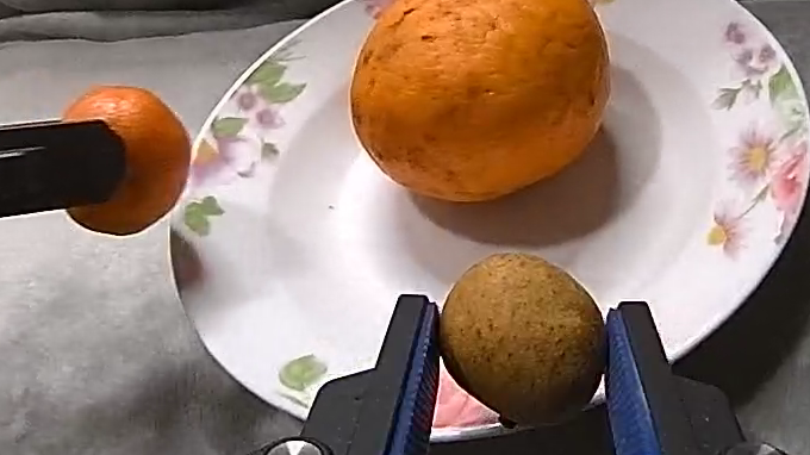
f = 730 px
Is the small brown fruit @ column 524, row 337 too wide for a 70 mm grip?
A) Yes
B) No
B
quick one: in the image, would the floral plate @ column 684, row 197 go down or up to get to the small brown fruit @ column 524, row 337?
A) up
B) down
B
The small brown fruit @ column 524, row 337: which way does the floral plate @ column 684, row 197 have to move to get there, right or left?
A) right
B) left
B
To get the small brown fruit @ column 524, row 337 over to the floral plate @ column 684, row 197, would it have to move closer to the camera or farther from the camera?
A) farther
B) closer
A
